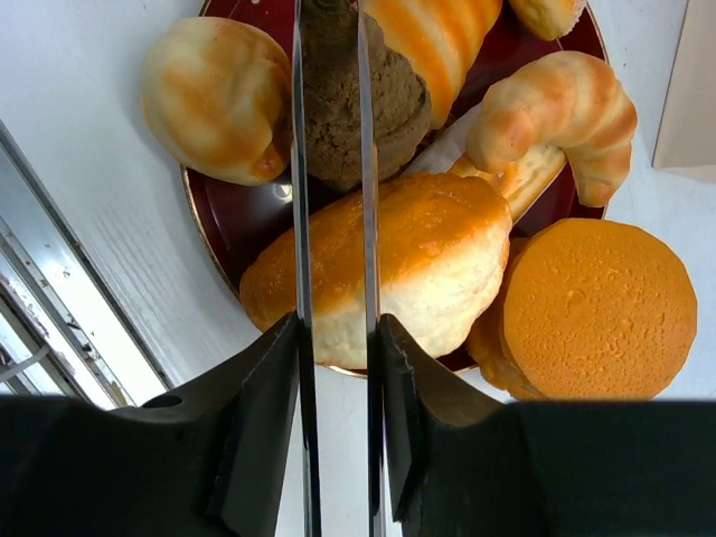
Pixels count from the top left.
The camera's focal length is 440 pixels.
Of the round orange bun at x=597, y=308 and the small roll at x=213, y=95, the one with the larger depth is the round orange bun.
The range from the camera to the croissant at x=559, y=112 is 0.230 m.
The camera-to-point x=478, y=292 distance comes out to 0.216 m.
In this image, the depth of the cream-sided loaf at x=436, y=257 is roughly 0.195 m.
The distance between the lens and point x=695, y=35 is 0.350 m.
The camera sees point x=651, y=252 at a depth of 0.252 m.
